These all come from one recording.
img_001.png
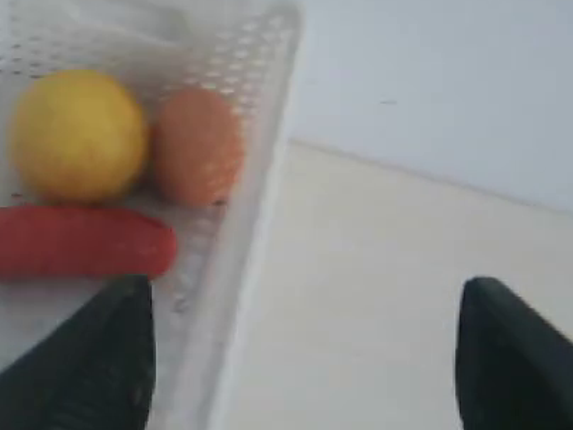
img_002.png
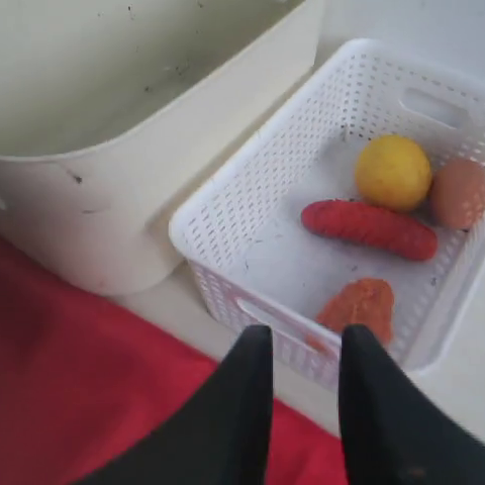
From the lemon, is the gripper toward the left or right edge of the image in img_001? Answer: right
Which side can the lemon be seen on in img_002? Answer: right
